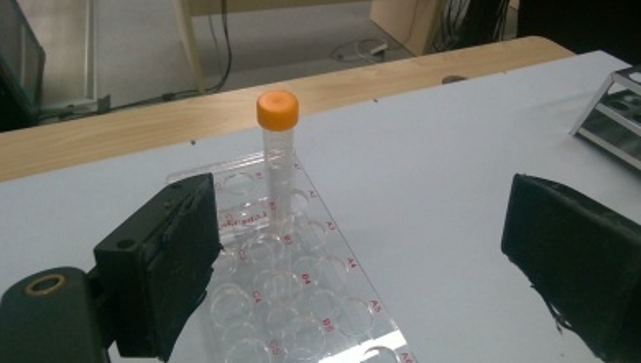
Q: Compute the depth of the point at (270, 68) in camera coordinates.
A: 1.771 meters
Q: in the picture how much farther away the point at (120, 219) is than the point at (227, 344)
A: 0.124 meters
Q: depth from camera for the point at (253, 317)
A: 0.154 meters
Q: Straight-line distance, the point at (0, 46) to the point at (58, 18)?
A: 1.117 meters
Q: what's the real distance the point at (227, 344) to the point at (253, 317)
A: 0.015 meters
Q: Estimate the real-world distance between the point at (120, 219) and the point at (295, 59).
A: 1.708 meters
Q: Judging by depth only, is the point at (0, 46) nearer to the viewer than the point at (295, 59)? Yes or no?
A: Yes
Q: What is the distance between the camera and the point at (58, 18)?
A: 2.023 meters
